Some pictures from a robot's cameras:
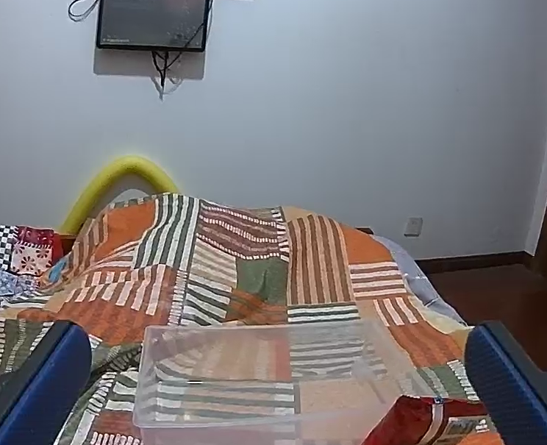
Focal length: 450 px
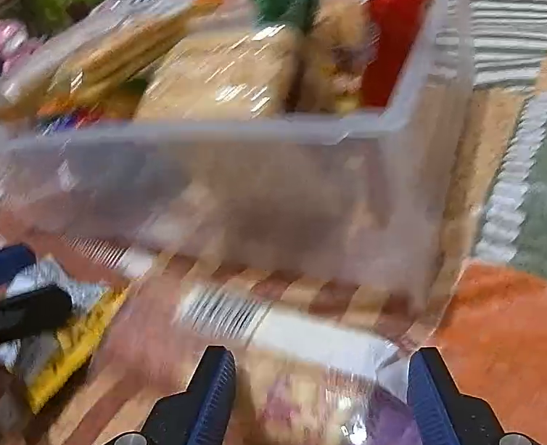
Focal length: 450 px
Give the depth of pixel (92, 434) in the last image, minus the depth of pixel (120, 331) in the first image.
-0.38 metres

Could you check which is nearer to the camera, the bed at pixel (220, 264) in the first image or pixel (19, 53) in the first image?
the bed at pixel (220, 264) in the first image

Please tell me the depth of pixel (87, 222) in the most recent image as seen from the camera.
approximately 0.21 metres

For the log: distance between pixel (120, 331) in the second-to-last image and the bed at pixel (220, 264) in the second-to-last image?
approximately 0.30 metres

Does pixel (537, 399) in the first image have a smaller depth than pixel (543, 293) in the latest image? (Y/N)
Y

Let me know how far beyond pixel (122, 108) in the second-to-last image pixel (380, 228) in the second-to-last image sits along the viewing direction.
approximately 0.47 metres

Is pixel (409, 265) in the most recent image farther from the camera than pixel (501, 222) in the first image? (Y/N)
N

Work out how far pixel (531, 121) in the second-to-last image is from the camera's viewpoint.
approximately 2.07 metres

